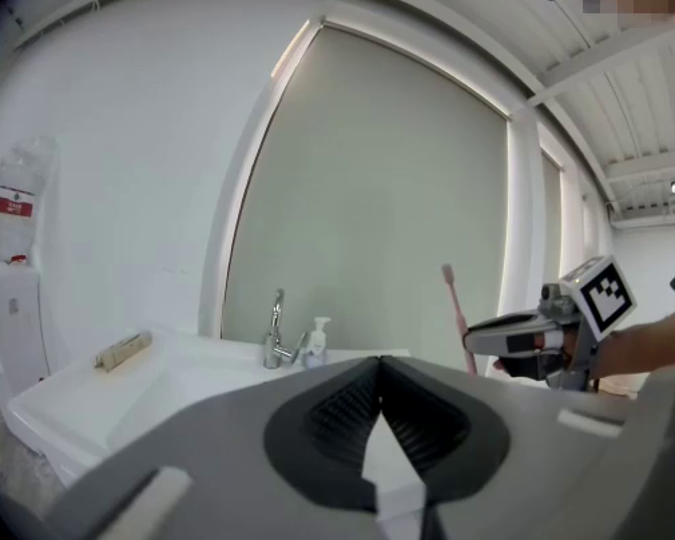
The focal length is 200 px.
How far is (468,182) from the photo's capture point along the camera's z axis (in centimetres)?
96.9

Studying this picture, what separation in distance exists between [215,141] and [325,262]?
60.5 centimetres

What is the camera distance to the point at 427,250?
0.92 metres

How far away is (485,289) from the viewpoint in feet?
3.35

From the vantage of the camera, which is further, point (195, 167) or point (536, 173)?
point (536, 173)

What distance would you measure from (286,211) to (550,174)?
2361 mm

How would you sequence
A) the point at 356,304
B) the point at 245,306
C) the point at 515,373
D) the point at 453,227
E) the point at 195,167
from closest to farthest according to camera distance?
the point at 515,373, the point at 195,167, the point at 245,306, the point at 356,304, the point at 453,227

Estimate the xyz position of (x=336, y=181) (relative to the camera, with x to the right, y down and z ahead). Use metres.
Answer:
(-0.013, -0.383, 0.830)

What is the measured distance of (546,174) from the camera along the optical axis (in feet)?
3.80

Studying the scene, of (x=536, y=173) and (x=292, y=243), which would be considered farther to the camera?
(x=536, y=173)

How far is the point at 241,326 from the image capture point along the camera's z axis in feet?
2.55

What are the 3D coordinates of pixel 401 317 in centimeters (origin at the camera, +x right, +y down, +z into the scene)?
(29.8, 22.8, 90.6)

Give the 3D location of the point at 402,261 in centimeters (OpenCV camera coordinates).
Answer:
(30.2, -4.0, 89.7)

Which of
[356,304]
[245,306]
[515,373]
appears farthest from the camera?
[356,304]

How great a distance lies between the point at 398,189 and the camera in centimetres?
88.3

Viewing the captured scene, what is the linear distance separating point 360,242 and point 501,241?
3.239 ft

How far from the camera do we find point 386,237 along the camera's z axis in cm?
87.8

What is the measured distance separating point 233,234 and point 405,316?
0.83 m

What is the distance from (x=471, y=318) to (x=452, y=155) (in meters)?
0.97

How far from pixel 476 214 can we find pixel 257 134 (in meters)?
1.21

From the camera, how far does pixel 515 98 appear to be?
0.87 m

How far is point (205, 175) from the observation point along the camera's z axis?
585 millimetres

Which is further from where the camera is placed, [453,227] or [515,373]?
[453,227]
